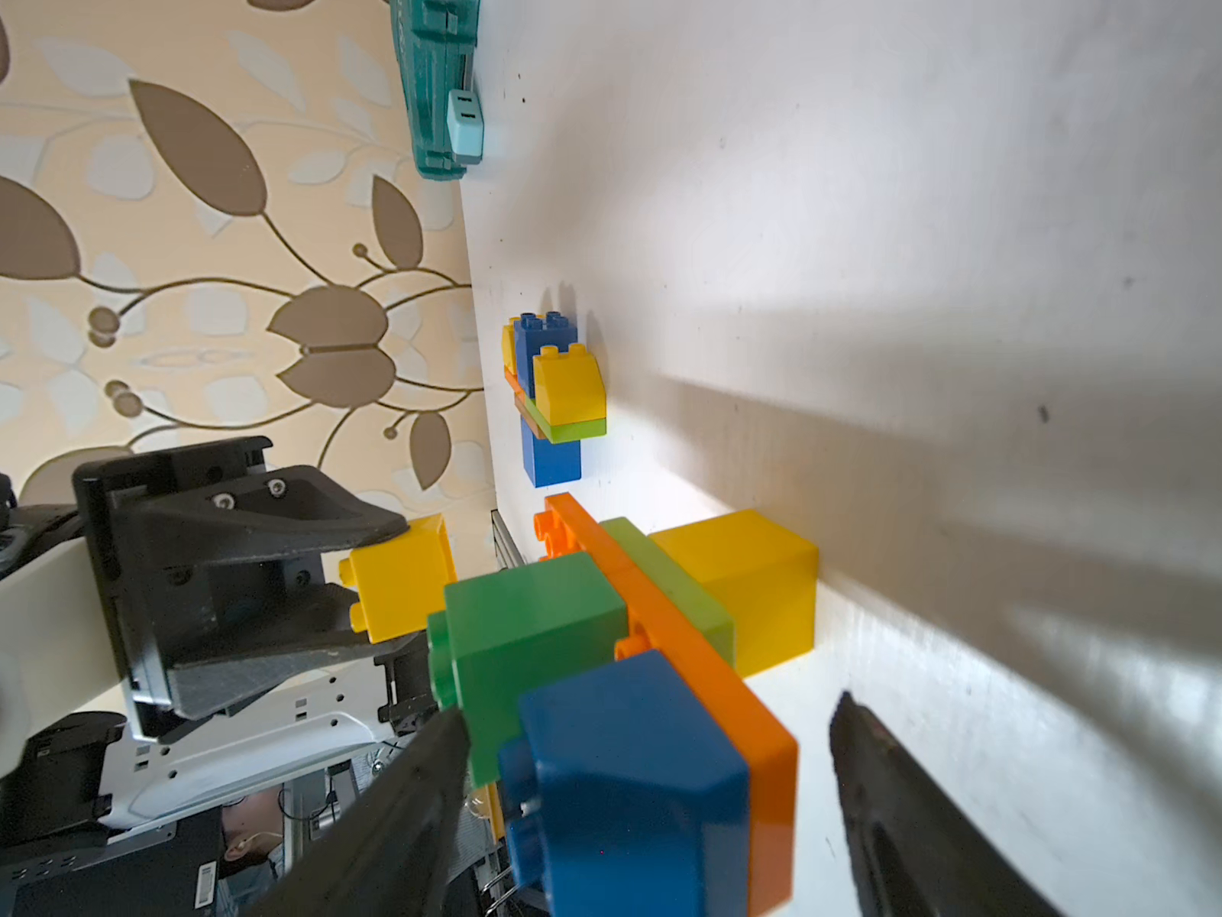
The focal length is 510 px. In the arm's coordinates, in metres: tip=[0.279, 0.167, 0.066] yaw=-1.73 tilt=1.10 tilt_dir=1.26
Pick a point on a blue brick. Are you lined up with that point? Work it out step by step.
Blue brick: at (627, 771)
Spot straight below the gripper: (871, 642)
Gap right in the image ≈ 0.013 m (measured parallel to the ground, though from here the point appears left of the landing spot)
Gap up in the image ≈ 0.012 m (measured parallel to the ground, though from here the point appears below the landing spot)
Image right, in the arm's axes = (cos(yaw), sin(yaw)) = (cos(-1.73), sin(-1.73)) = (-0.159, -0.987)
Image up, in the arm's axes = (-sin(yaw), cos(yaw)) = (0.987, -0.159)
Move = gap right × image right + gap up × image up = 0.013 × (-0.159, -0.987) + 0.012 × (0.987, -0.159) = (0.010, -0.015) m
Goal = tip + move = (0.279, 0.167) + (0.010, -0.015) = (0.289, 0.152) m
Distance to move = √(0.010² + (-0.015)²) = 0.018 m
Lined up (within 0.02 m)? 0.018 < 0.02, so yes
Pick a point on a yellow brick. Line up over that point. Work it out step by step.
Yellow brick: at (754, 588)
Spot straight below the gripper: (871, 642)
Gap right in the image ≈ -0.021 m
Gap up in the image ≈ 0.007 m
Image right, in the arm's axes = (cos(yaw), sin(yaw)) = (cos(-1.73), sin(-1.73)) = (-0.159, -0.987)
Image up, in the arm's axes = (-sin(yaw), cos(yaw)) = (0.987, -0.159)
Move = gap right × image right + gap up × image up = -0.021 × (-0.159, -0.987) + 0.007 × (0.987, -0.159) = (0.010, 0.020) m
Goal = tip + move = (0.279, 0.167) + (0.010, 0.020) = (0.289, 0.187) m
Distance to move = √(0.010² + 0.020²) = 0.022 m
Already lined up (within 0.02 m)? 0.022 ≥ 0.02, so no
